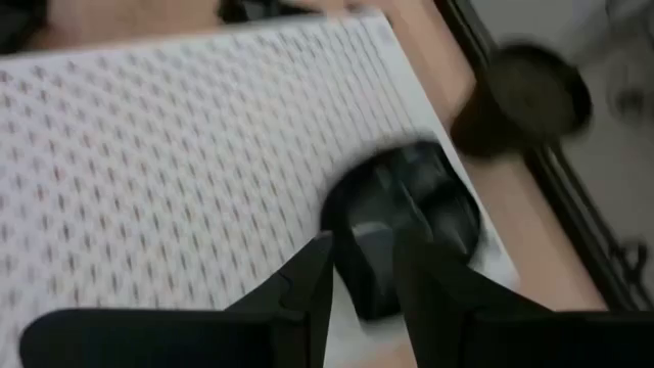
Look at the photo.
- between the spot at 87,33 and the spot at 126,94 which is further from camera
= spot at 87,33
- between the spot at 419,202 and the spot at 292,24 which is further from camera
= spot at 292,24
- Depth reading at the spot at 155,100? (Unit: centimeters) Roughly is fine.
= 19
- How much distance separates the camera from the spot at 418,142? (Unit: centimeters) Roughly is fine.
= 19
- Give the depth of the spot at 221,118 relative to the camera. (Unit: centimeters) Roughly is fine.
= 20
